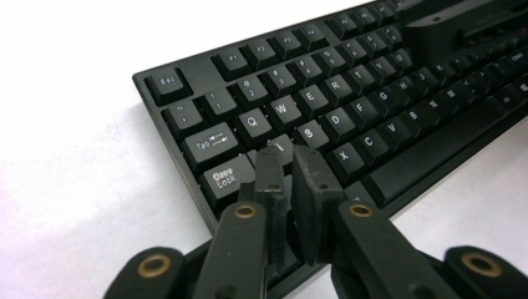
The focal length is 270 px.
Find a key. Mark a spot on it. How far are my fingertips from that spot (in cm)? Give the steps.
Where the fingertips would meet: at (287, 167), depth ≈ 11.4 cm
Key: at (209, 146), depth ≈ 12.7 cm
Forward = object depth − fingertip depth = 12.7 − 11.4 = 1.3 cm
Right of the fingertips ≈ -3.5 cm
Down from the fingertips ≈ -0.9 cm
Total distance = √(forward² + right² + down²) = √(1.3² + (-3.5)² + (-0.9)²) = 3.8 cm
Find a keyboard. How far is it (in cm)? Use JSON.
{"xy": [319, 85], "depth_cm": 15.8}
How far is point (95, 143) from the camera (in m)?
0.138
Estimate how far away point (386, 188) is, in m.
0.135
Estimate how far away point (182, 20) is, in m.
0.188
